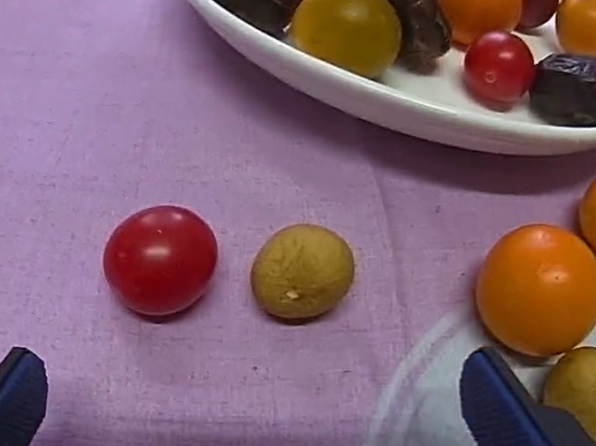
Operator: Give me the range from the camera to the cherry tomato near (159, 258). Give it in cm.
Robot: 13.5cm from the camera.
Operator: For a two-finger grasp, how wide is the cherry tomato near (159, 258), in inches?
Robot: That'd be about 1.2in.
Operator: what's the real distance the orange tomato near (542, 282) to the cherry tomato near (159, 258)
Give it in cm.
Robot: It comes to 10.1cm.
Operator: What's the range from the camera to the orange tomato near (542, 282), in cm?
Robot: Its depth is about 12.9cm.
